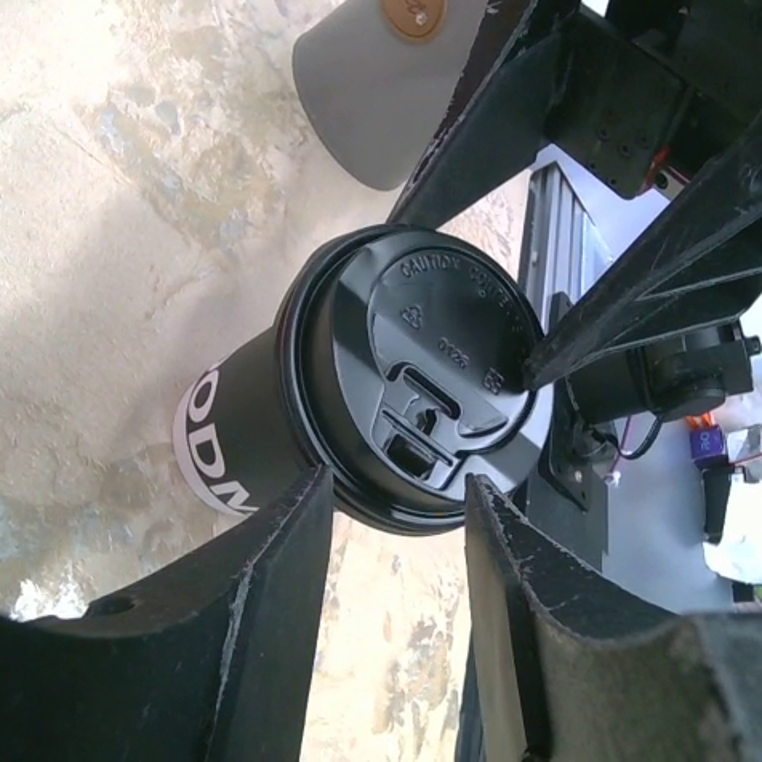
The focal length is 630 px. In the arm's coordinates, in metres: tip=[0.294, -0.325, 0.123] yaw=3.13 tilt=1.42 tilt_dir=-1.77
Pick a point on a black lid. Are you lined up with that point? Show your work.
Black lid: at (426, 375)
Going straight down, the gripper lands at: (383, 489)
Gap right in the image ≈ 0.008 m
Gap up in the image ≈ 0.032 m
Image right, in the arm's axes = (cos(yaw), sin(yaw)) = (cos(3.13), sin(3.13)) = (-1.000, 0.012)
Image up, in the arm's axes = (-sin(yaw), cos(yaw)) = (-0.012, -1.000)
Move = gap right × image right + gap up × image up = 0.008 × (-1.000, 0.012) + 0.032 × (-0.012, -1.000) = (-0.008, -0.032) m
New position = tip + move = (0.294, -0.325) + (-0.008, -0.032) = (0.286, -0.357) m
Distance to move = √((-0.008)² + (-0.032)²) = 0.033 m
Lined up (within 0.02 m)? 0.033 ≥ 0.02, so no
